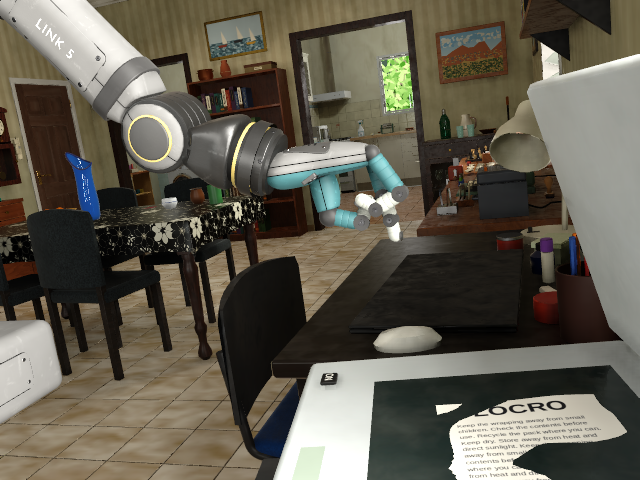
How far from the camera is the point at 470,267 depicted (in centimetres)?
124.7

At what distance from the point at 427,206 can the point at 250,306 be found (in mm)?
5082

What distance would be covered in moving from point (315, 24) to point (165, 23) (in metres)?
1.78

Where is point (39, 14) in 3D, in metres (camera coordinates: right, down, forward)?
(-0.232, -0.186, 0.487)

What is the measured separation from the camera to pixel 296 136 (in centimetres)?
653.3

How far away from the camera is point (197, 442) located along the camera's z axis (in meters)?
2.27

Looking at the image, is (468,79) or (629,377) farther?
(468,79)

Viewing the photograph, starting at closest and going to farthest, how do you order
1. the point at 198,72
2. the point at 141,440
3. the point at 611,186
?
the point at 611,186, the point at 141,440, the point at 198,72

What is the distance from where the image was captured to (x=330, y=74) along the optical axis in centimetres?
1011.3

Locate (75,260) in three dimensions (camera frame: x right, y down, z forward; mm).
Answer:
(-1197, 100, 2890)

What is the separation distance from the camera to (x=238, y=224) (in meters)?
3.42

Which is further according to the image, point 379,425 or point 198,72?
point 198,72

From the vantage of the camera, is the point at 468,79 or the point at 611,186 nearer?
the point at 611,186

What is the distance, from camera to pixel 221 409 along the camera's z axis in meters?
2.52

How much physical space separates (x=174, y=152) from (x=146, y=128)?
1.15 inches

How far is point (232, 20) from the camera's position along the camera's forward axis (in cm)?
644.0

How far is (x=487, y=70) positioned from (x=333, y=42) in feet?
16.03

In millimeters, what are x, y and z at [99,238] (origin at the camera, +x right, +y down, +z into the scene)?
(-1147, -8, 3070)

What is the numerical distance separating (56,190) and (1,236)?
3494 mm

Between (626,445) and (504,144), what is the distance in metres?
0.98

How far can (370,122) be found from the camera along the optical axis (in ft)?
33.64

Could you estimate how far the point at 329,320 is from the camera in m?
1.07

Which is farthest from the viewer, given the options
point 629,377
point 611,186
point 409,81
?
point 409,81
